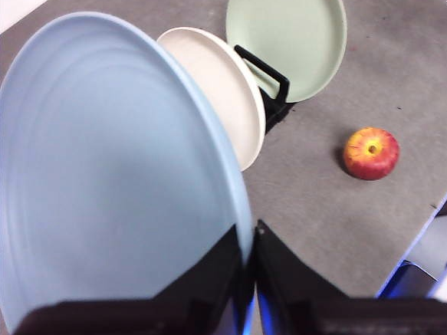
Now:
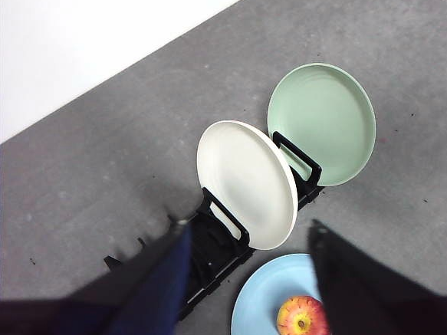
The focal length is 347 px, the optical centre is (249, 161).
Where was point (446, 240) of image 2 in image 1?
[421, 145]
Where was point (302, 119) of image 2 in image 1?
[265, 28]
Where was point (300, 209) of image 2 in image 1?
[269, 130]
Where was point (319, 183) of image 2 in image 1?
[288, 99]
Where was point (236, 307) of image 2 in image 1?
hidden
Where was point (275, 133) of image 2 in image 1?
[236, 46]
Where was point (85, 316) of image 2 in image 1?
on the gripper
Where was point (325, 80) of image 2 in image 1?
out of view
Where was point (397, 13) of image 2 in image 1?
out of view
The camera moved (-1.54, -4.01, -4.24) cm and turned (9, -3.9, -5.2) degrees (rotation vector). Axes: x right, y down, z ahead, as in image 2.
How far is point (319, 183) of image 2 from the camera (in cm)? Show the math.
Same point in image 1: (288, 99)
Lens distortion: small
With the camera's turn undone = (288, 99) rotated by (-9, 3.9, 5.2) degrees = (314, 159)
Shift in y = 159 − 183 = -24 px
Pixels from centre = 159 − 161 = -2 px
Depth = (focal length × move down − pixels from centre × move ahead) / shift = (347 × (-4.01) − (-2) × (-4.24)) / (-24) = (-1391.47 − 8.48) / (-24) = -1399.95 / (-24) = 58.3 cm
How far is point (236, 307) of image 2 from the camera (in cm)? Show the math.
Same point in image 1: hidden, so can't triangulate
Depth by eye ≈ 49.4 cm
